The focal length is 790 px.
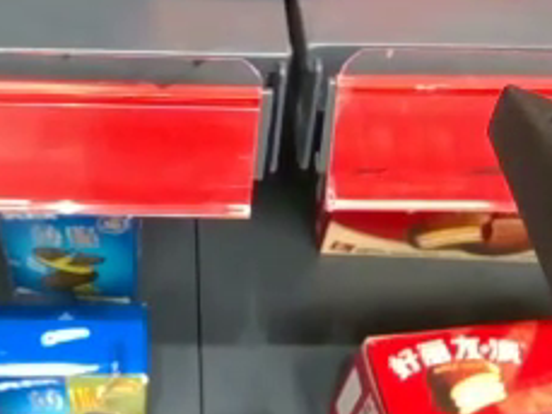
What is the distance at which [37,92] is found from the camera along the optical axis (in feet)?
0.679

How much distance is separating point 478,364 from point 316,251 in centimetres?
17.5

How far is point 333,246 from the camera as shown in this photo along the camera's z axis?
635mm

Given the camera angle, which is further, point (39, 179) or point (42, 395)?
point (42, 395)

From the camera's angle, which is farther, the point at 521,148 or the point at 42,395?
the point at 42,395

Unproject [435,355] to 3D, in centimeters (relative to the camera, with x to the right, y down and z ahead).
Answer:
(9.0, 8.7, 50.0)

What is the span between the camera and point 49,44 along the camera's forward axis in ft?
0.691

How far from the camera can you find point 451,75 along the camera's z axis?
224 mm

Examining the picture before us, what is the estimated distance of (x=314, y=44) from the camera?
21.9 centimetres

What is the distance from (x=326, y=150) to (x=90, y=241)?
1.090 feet

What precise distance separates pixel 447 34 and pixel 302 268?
0.418 m

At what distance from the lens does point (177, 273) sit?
0.616 m

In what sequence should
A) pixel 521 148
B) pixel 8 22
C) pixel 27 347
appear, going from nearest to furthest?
pixel 521 148, pixel 8 22, pixel 27 347

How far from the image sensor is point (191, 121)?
21.8 centimetres

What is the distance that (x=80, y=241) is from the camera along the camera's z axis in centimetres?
52.6

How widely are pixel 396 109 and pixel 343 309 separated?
1.346 feet

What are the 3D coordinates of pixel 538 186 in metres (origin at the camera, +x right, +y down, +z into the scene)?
(0.036, -0.003, 0.119)

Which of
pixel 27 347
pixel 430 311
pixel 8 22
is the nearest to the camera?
pixel 8 22

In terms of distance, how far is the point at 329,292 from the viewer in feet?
2.049

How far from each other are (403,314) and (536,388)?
0.140 meters

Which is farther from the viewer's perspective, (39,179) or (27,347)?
(27,347)

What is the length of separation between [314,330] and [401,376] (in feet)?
0.407

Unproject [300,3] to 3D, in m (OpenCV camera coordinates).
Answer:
(0.006, -0.059, 0.227)
